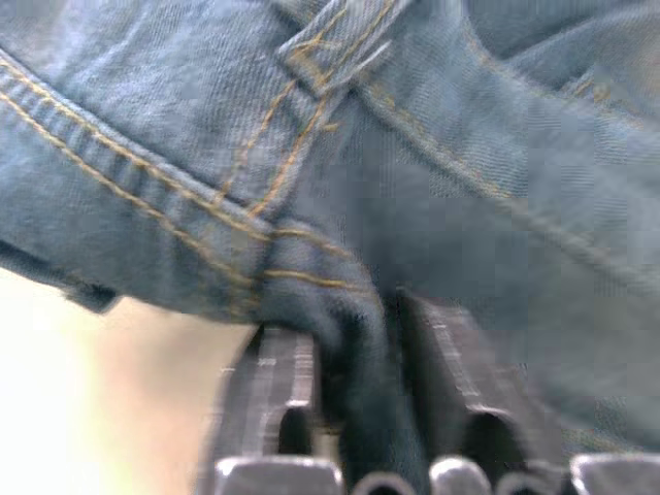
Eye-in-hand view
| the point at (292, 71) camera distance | 8.1 cm |
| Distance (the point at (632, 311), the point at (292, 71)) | 9.4 cm |
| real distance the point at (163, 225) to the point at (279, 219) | 2.2 cm |
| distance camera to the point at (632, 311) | 9.4 cm |
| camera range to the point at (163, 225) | 7.6 cm |
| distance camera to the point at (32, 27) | 9.1 cm |
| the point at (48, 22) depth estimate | 9.1 cm |
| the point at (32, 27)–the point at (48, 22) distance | 0.4 cm |
